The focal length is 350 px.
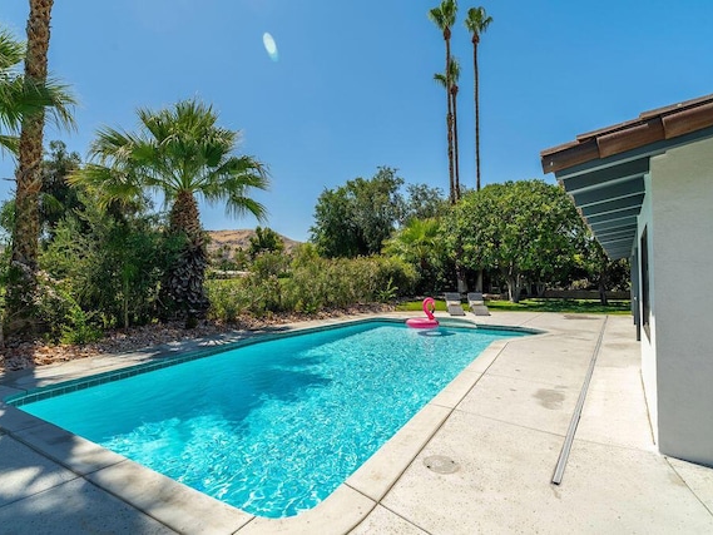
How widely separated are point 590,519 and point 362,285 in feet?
47.7

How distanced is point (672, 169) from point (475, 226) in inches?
606

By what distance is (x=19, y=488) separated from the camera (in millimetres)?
2925

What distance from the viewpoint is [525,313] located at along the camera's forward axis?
1458 centimetres

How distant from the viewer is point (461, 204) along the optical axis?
20.0 meters

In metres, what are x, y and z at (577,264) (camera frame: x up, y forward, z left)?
(0.13, 17.11, -10.62)

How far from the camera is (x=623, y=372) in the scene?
6.20 meters

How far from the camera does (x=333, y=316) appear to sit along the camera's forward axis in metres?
14.5

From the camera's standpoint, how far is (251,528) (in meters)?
2.50

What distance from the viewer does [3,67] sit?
21.3 feet

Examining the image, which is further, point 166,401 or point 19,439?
point 166,401

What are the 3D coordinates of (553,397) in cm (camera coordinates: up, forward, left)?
(-186, 508, -282)

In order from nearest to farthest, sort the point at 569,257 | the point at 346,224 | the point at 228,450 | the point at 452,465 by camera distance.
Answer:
the point at 452,465
the point at 228,450
the point at 569,257
the point at 346,224

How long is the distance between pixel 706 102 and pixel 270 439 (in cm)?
562

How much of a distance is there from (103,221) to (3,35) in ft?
13.2

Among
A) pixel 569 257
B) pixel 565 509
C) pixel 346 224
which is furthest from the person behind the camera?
pixel 346 224

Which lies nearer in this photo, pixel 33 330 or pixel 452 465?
pixel 452 465

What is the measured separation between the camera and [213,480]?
3.82 meters

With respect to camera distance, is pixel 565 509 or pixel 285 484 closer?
pixel 565 509

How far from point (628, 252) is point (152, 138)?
15705 mm

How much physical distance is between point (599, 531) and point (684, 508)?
2.71 feet

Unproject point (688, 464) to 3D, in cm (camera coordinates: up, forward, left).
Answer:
(-177, 321, -299)

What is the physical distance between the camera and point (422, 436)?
12.8ft
